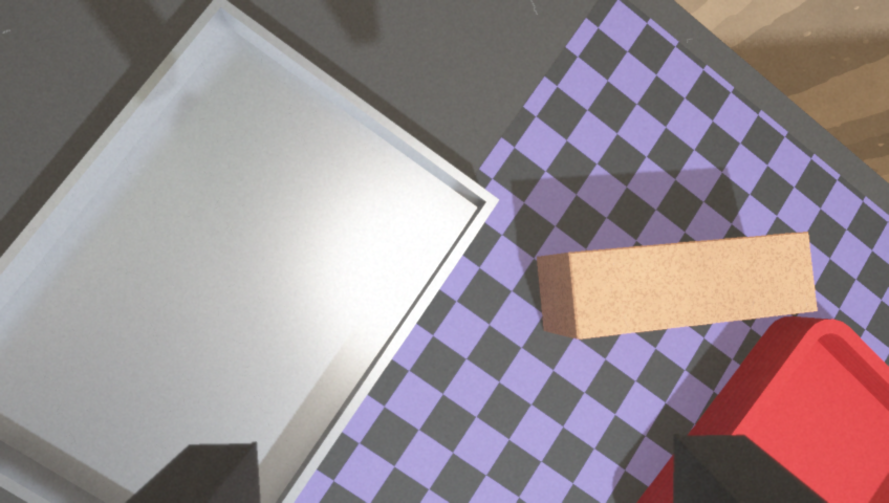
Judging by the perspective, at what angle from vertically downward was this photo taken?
11°
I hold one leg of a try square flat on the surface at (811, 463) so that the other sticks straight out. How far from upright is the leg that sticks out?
0°
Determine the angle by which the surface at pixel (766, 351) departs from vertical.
0°
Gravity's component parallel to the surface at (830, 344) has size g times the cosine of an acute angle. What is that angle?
1°
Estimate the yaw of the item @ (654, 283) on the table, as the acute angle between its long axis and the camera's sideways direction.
5°
